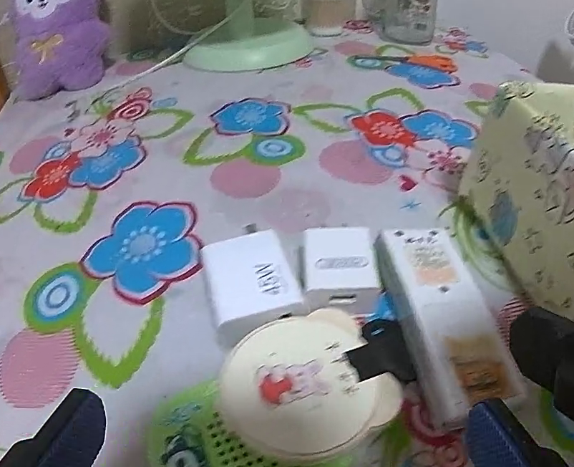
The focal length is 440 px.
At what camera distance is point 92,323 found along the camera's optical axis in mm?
239

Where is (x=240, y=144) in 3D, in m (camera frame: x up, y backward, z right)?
(0.076, -0.371, -0.039)

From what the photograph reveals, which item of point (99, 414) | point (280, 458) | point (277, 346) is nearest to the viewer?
point (99, 414)

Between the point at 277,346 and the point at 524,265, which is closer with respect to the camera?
the point at 277,346

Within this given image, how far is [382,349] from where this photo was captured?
212 millimetres

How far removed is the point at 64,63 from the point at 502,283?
0.534m

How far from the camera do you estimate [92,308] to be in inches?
9.75

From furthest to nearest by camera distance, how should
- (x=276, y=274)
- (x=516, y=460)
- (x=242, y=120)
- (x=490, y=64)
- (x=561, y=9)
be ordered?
(x=561, y=9)
(x=490, y=64)
(x=242, y=120)
(x=276, y=274)
(x=516, y=460)

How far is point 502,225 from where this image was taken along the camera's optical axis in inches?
10.03

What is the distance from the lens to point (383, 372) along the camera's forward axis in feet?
0.631

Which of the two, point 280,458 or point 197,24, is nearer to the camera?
point 280,458

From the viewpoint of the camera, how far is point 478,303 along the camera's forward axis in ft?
0.704

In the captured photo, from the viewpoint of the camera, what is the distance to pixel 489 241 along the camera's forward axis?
10.88 inches

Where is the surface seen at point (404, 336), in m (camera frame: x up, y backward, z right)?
(-0.053, -0.218, 0.061)

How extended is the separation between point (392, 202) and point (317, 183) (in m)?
0.058

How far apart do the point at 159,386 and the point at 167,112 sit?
300 millimetres

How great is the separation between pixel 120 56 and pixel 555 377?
0.665 meters

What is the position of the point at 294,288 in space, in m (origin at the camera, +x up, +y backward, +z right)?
(-0.028, -0.221, 0.004)

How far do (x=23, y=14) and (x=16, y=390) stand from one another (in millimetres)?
478

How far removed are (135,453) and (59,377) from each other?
68mm

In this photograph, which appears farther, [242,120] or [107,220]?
[242,120]

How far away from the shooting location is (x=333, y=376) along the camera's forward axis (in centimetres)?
19.2

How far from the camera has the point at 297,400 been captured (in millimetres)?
183
